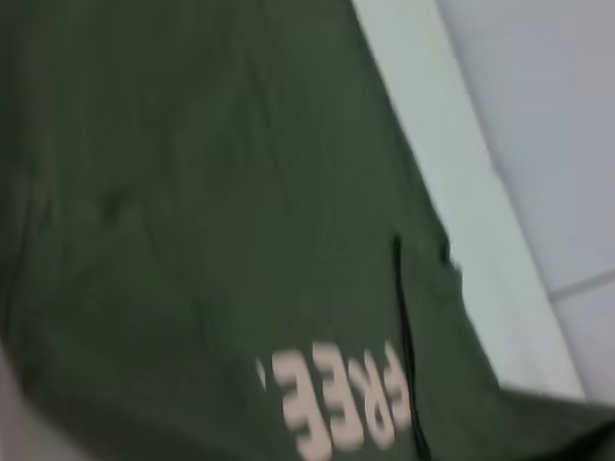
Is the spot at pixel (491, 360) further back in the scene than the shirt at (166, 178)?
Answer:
yes
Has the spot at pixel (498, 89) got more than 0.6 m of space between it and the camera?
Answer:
yes
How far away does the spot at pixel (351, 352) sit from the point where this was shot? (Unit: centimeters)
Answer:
~42.0 cm
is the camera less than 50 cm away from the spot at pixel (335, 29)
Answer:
no
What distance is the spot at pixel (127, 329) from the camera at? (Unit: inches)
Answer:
~10.9 in
